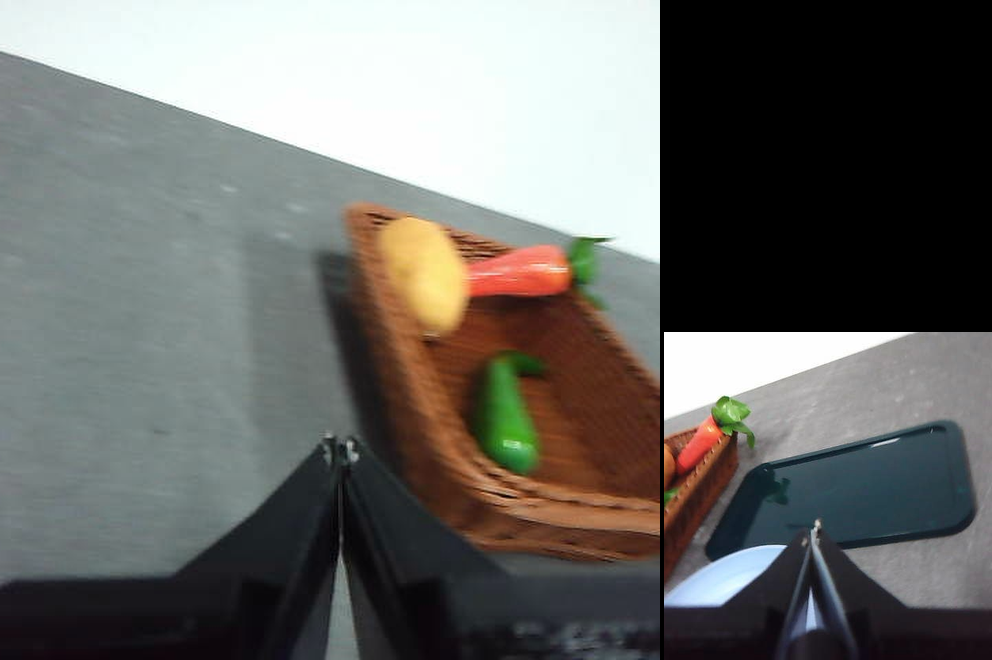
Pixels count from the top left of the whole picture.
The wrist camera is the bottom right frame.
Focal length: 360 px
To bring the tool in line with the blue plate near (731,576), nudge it left.
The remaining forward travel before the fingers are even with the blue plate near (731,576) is 16.3cm.
